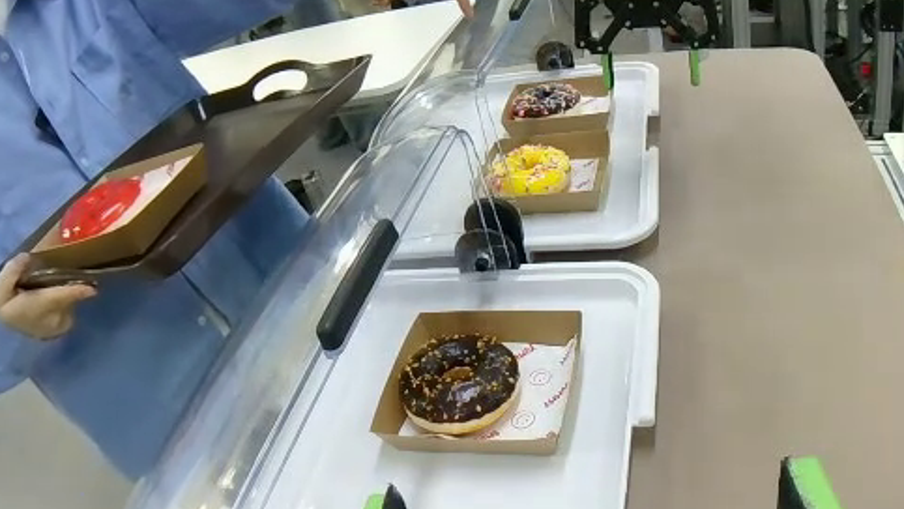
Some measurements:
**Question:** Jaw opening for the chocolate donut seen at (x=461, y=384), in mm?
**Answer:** About 89 mm

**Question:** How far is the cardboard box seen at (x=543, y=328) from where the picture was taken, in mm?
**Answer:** About 553 mm

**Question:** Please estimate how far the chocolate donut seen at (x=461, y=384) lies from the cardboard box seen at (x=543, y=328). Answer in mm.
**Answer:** About 87 mm

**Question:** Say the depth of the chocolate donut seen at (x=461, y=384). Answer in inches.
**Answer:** About 20.0 in

